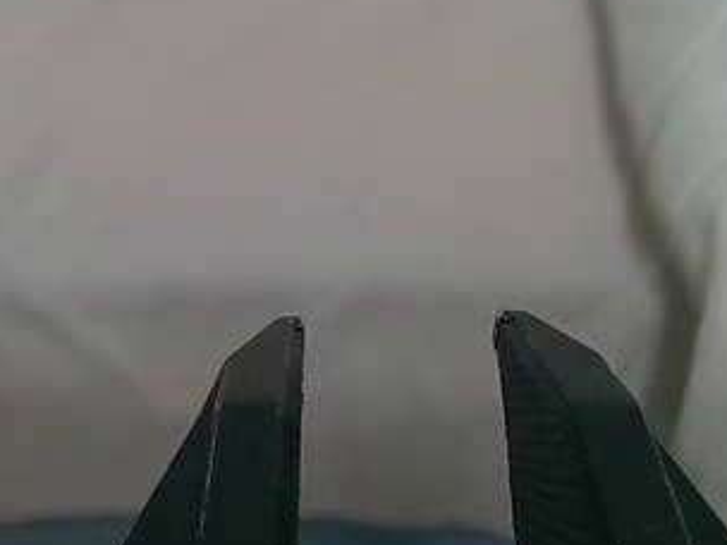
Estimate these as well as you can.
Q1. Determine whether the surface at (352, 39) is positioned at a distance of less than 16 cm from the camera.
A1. No

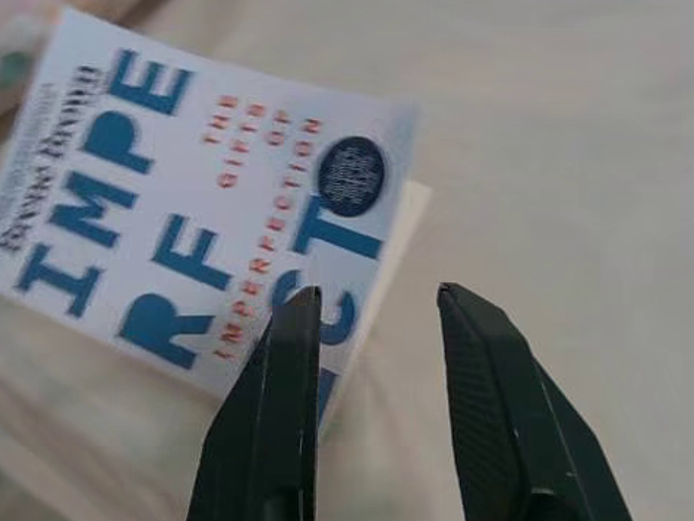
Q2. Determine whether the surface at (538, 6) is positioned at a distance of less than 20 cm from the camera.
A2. No

